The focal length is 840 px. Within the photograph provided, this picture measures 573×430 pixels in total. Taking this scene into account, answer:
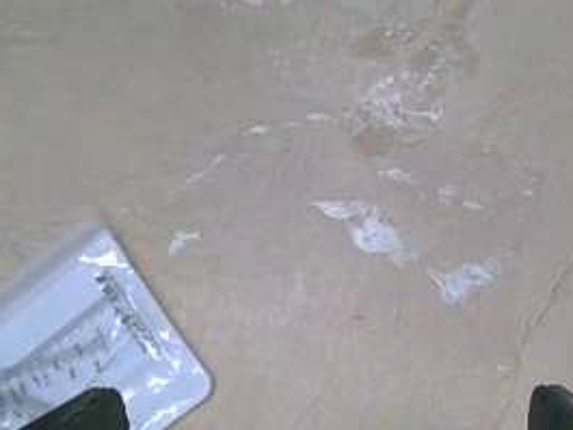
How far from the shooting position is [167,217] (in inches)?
12.89

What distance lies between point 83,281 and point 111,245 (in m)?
0.018

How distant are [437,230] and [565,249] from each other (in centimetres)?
4.7

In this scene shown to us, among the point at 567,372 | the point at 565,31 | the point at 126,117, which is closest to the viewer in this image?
the point at 567,372

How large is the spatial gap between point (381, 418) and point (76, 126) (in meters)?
0.164

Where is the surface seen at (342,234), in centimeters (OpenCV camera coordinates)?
(2.1, 0.7, 31.2)

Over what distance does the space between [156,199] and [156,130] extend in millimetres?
27

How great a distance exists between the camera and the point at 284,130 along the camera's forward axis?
324mm

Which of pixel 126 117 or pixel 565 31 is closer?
pixel 565 31

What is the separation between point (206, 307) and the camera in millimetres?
318

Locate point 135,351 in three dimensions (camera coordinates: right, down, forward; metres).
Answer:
(-0.056, 0.051, 0.318)

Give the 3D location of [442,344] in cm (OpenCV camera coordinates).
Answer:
(5.6, 4.7, 29.8)

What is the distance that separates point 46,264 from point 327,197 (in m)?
0.111

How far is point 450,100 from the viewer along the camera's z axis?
31.3cm

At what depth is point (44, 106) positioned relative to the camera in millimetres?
346

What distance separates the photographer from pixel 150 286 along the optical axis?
0.324 meters

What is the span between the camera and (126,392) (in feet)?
1.034

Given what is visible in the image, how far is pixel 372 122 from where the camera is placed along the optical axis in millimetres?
318

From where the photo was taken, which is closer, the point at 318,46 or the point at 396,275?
the point at 396,275

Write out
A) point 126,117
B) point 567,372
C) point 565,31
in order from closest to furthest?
point 567,372
point 565,31
point 126,117

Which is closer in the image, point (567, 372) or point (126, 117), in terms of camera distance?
point (567, 372)

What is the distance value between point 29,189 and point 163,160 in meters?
0.055

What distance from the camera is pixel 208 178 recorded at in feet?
1.072
